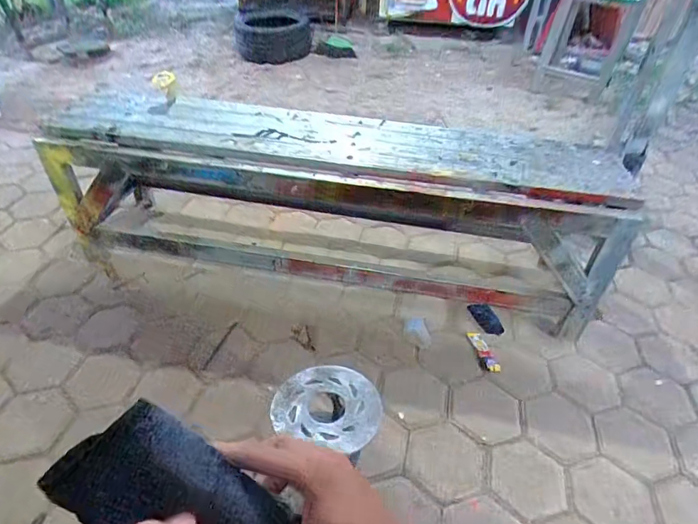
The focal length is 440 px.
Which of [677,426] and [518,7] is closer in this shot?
[677,426]

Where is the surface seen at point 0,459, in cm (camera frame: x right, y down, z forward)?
(-86.7, 49.1, 110.0)

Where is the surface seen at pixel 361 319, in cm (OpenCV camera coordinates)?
(4.6, 20.4, 157.7)

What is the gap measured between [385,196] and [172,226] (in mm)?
1073

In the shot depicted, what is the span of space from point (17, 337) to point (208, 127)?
91.1 cm

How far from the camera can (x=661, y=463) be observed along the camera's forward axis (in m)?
1.128

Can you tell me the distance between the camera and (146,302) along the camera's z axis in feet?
5.399

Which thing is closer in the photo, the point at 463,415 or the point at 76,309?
the point at 463,415

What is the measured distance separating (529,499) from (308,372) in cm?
62.5

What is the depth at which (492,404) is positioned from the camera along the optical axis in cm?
126.6

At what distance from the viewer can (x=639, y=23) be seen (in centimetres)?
226.8

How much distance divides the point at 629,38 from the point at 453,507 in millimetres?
2436

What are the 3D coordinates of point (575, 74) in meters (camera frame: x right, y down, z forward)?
(1.146, -0.947, 2.231)

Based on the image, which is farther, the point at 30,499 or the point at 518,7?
the point at 518,7

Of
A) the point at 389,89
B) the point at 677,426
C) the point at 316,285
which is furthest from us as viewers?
the point at 389,89

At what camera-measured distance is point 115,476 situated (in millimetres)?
255

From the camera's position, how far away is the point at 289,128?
1325 mm

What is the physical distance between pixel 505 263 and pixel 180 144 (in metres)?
1.178

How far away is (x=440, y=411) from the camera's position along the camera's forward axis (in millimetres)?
1259

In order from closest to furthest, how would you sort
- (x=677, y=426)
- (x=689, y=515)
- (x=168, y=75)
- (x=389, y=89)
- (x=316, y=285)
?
(x=689, y=515), (x=677, y=426), (x=168, y=75), (x=316, y=285), (x=389, y=89)

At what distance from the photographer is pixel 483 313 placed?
140.8cm

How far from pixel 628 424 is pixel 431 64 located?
5.310 feet

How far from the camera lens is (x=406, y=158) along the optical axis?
120.5 cm
